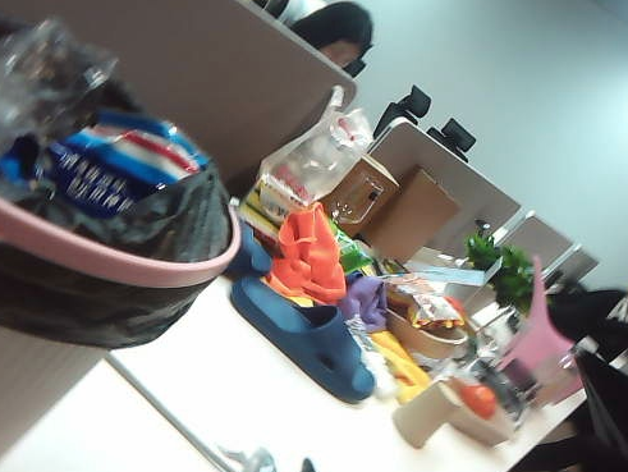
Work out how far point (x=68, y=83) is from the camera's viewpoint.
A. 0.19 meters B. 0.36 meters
B. 0.36 meters
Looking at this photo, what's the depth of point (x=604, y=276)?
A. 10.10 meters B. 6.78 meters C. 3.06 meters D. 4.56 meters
D. 4.56 meters
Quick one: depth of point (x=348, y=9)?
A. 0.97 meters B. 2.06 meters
B. 2.06 meters
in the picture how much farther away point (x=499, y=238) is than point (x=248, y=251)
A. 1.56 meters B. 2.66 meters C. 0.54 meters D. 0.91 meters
A. 1.56 meters
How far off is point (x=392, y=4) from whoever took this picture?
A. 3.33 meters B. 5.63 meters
B. 5.63 meters
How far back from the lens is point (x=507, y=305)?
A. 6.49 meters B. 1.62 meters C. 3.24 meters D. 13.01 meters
B. 1.62 meters
